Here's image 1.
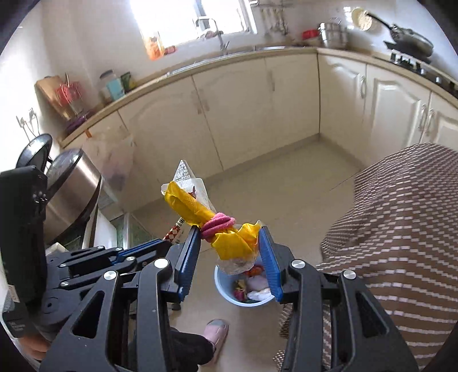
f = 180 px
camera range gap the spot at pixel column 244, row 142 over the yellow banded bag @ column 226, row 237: 101 cm
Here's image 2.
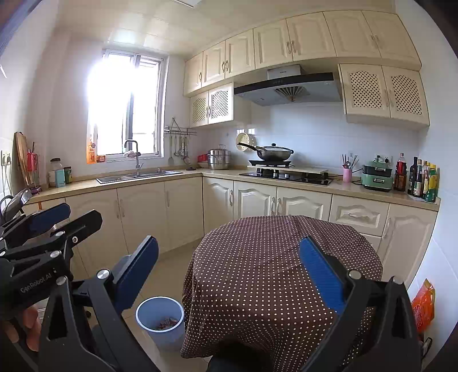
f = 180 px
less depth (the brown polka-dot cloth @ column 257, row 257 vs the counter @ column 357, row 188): the brown polka-dot cloth
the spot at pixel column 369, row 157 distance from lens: 116 cm
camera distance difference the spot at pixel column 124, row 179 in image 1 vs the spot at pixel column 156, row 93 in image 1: 12 cm
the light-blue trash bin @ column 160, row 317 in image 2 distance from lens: 74 cm
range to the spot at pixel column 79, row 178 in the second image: 128 cm
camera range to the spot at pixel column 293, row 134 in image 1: 121 cm
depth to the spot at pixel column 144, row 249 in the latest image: 9 cm
